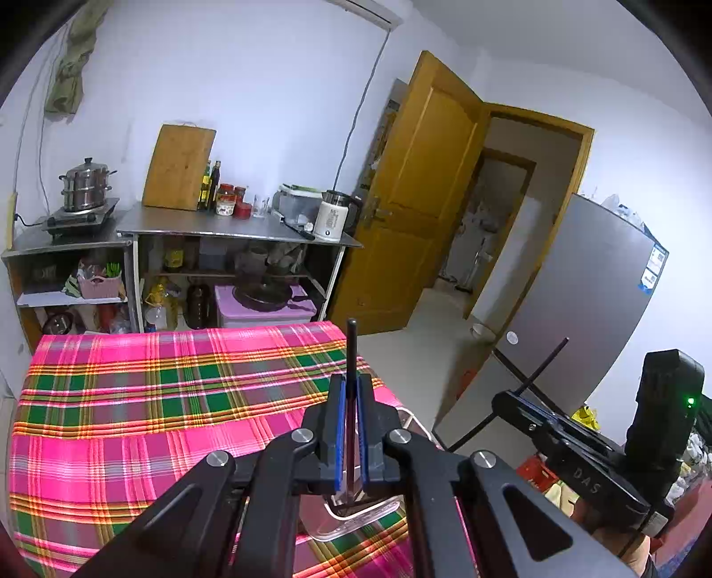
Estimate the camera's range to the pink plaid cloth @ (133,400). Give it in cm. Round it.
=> 32 cm
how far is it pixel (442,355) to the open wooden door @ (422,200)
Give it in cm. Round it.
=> 126 cm
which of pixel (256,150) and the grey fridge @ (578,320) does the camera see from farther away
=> pixel (256,150)
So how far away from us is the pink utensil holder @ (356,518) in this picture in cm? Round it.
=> 23 cm
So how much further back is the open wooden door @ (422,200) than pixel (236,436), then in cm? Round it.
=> 126 cm
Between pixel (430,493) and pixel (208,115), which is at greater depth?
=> pixel (208,115)
